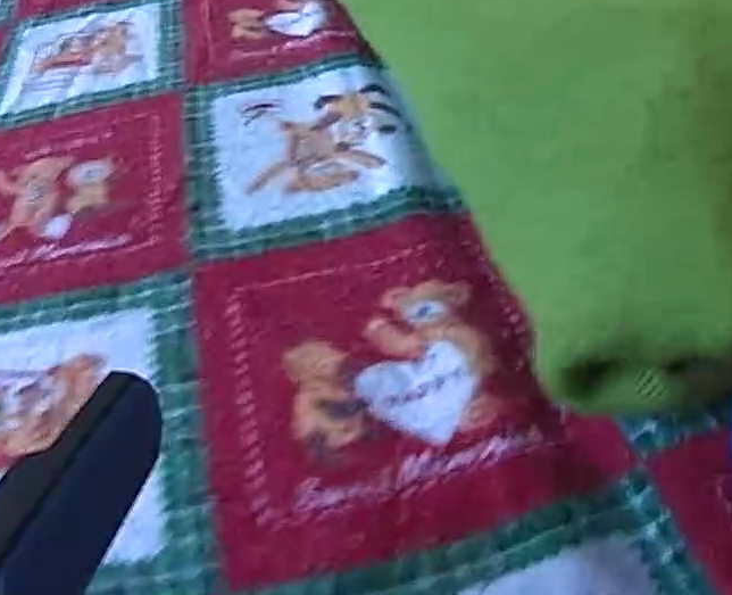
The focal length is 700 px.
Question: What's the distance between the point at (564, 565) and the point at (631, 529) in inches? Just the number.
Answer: 0.7

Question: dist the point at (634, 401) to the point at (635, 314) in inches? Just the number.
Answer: 0.7

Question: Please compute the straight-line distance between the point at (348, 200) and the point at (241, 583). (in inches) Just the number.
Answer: 4.7

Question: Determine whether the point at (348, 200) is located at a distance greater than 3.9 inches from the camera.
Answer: yep

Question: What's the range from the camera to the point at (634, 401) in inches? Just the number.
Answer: 5.3

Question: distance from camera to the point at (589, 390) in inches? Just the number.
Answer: 5.4

